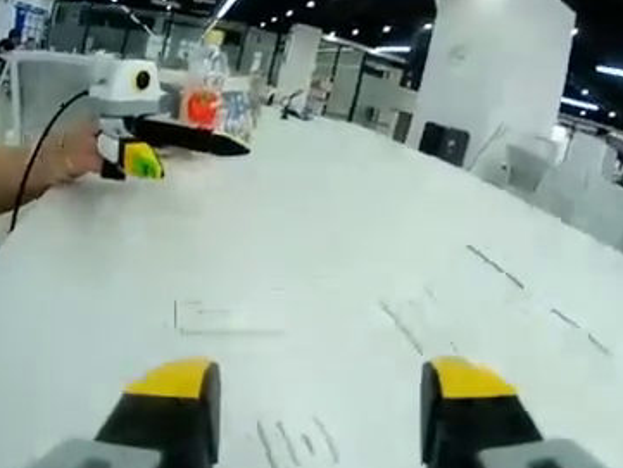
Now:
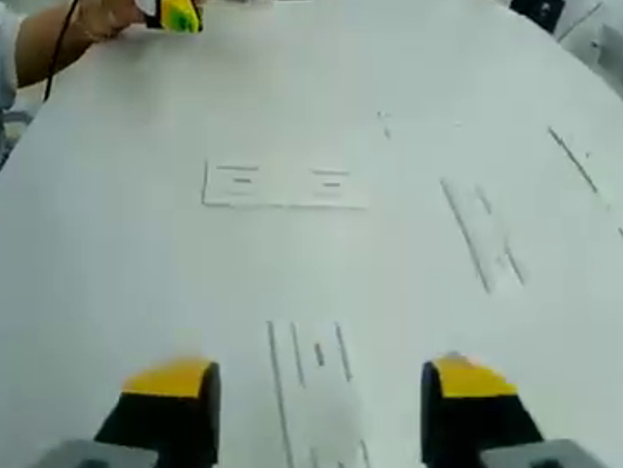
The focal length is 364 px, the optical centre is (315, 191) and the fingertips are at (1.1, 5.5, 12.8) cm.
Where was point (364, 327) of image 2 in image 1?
[342, 418]
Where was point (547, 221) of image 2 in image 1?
[482, 316]
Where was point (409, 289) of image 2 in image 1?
[373, 386]
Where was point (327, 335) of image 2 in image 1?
[311, 429]
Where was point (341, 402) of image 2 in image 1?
out of view
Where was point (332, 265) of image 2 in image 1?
[301, 374]
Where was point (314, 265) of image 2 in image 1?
[285, 376]
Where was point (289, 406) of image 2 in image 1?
out of view
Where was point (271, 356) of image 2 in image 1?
[265, 450]
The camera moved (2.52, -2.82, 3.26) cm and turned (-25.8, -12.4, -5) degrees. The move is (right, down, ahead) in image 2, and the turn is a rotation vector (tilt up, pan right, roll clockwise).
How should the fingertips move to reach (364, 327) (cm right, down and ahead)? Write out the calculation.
In image 1: (342, 418)
Lens distortion: too large to triangulate
Depth: about 18.3 cm
Right of the camera: about 2.6 cm
Down from the camera: about 7.2 cm
From the fingertips = (right, down, depth) - fingertips = (2.6, 7.2, 18.3) - (1.1, 5.5, 12.8) = (1.5, 1.7, 5.5) cm
Is that point where the fingertips would close? no
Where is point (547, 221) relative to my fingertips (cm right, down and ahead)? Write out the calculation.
In image 1: (482, 316)
Lens distortion: too large to triangulate
Depth: about 27.7 cm
Right of the camera: about 20.7 cm
Down from the camera: about 2.7 cm
From the fingertips = (right, down, depth) - fingertips = (20.7, 2.7, 27.7) - (1.1, 5.5, 12.8) = (19.6, -2.8, 14.9) cm
Is that point where the fingertips would close? no
